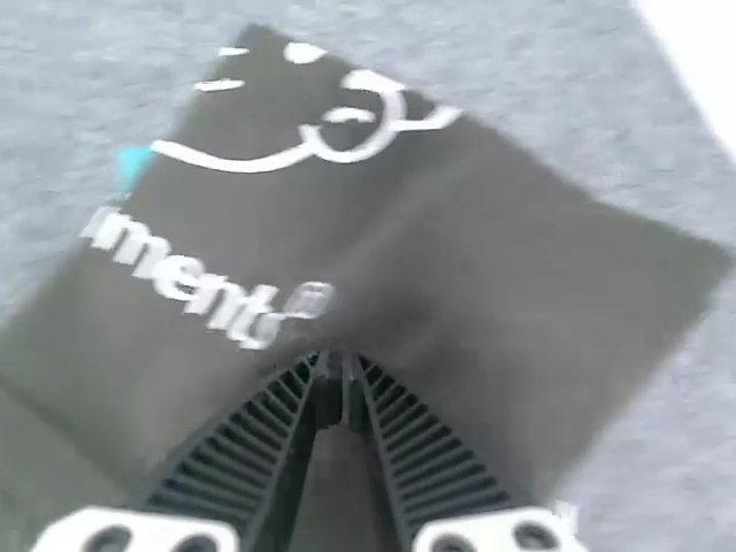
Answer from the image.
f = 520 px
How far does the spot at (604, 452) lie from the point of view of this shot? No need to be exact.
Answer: Estimated at 0.24 meters.
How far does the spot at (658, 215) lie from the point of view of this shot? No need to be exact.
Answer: Estimated at 0.29 meters.
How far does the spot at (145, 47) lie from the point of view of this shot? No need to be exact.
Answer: Estimated at 0.25 meters.
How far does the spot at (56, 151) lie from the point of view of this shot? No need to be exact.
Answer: Estimated at 0.22 meters.
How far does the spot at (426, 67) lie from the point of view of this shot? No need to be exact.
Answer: Estimated at 0.29 meters.
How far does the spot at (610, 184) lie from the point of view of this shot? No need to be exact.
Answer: Estimated at 0.29 meters.
